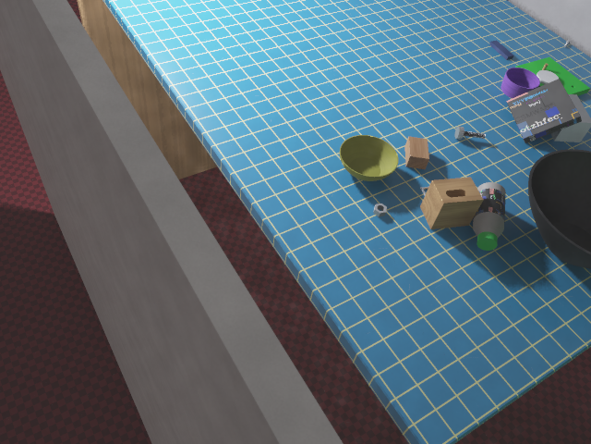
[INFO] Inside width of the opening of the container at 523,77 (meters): 0.070
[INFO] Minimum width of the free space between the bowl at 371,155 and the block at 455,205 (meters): 0.067
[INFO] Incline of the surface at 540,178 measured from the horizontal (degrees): 59
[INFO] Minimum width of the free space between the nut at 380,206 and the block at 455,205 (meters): 0.064
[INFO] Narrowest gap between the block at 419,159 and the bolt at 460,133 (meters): 0.076
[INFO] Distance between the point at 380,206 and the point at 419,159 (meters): 0.131
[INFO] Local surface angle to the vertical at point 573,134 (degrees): 0
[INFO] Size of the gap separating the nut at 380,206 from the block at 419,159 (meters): 0.117
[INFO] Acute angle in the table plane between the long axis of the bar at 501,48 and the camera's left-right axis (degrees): 65
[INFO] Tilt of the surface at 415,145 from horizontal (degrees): 0
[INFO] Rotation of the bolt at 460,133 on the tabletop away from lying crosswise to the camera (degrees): 4
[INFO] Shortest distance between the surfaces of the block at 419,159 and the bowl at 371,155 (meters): 0.028
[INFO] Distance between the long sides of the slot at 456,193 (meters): 0.015
